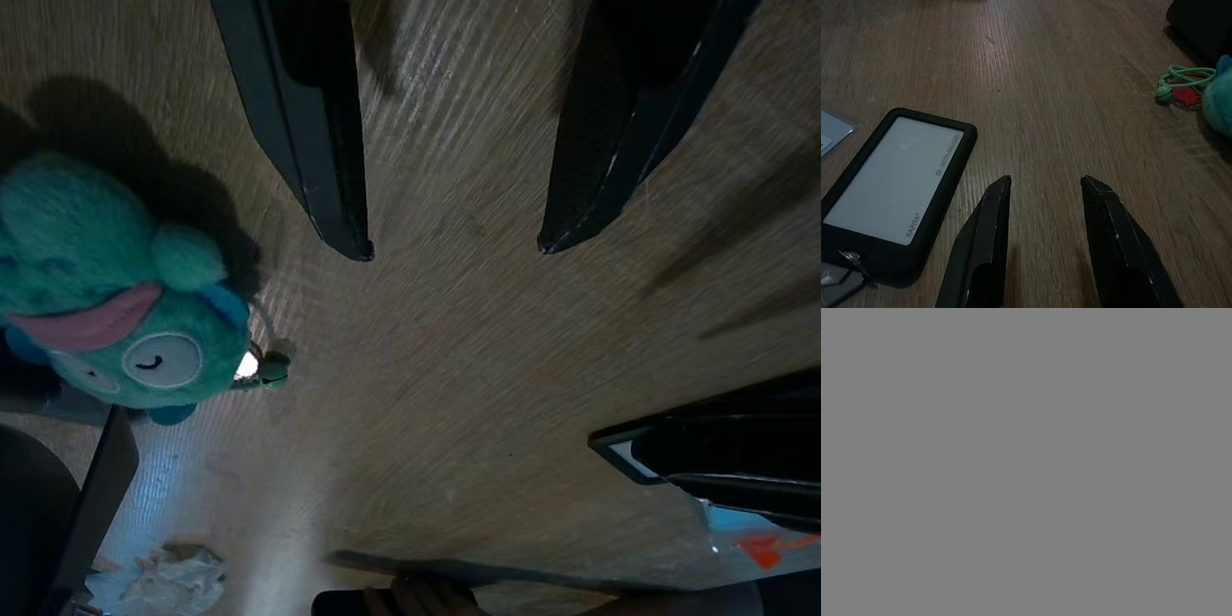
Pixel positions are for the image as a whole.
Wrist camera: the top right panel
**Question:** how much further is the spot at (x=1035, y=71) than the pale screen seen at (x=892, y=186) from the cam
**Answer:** 7.4 cm

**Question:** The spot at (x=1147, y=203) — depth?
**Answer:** 16.9 cm

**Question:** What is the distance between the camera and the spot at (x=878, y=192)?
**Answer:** 15.9 cm

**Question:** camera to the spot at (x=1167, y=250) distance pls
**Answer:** 15.3 cm

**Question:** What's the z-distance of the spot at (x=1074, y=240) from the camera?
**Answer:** 15.4 cm

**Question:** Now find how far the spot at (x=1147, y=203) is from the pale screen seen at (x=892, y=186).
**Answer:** 16.4 cm

